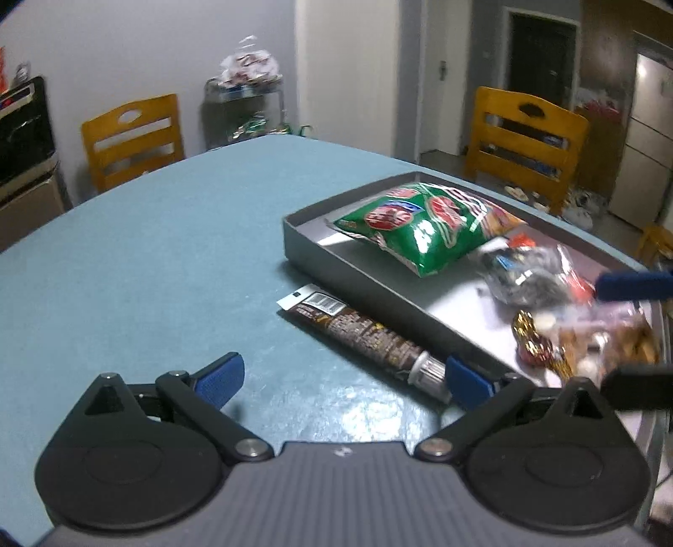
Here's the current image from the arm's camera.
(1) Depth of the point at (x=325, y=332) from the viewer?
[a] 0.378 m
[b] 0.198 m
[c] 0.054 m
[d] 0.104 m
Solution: [b] 0.198 m
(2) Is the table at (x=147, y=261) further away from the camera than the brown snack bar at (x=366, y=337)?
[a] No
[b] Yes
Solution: [b] Yes
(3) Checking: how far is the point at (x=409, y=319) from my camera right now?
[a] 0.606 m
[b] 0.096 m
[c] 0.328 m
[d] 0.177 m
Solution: [d] 0.177 m
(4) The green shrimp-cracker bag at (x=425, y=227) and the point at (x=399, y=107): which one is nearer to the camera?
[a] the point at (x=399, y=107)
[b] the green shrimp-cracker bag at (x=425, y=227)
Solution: [b] the green shrimp-cracker bag at (x=425, y=227)
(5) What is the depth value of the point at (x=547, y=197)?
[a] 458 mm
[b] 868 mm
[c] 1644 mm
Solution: [b] 868 mm
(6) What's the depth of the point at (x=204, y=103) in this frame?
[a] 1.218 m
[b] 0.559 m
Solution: [a] 1.218 m
